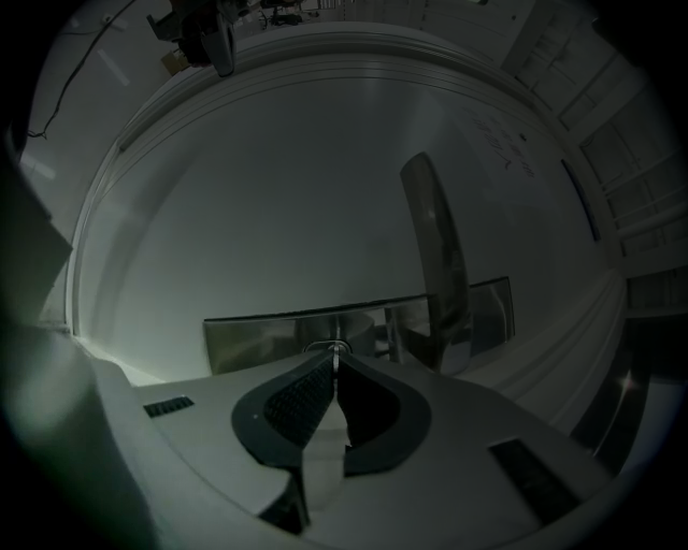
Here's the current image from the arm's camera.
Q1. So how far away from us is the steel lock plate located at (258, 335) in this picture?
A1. 13.0cm

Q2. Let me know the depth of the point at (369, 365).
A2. 7.9cm

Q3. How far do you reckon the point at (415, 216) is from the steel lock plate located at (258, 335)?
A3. 15.4cm

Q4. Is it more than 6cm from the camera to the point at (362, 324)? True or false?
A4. true

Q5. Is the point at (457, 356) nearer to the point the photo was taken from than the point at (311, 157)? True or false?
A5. true

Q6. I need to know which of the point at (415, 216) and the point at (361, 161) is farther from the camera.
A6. the point at (361, 161)

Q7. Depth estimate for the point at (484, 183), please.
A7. 16.5cm

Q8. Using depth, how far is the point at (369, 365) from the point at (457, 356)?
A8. 4.8cm

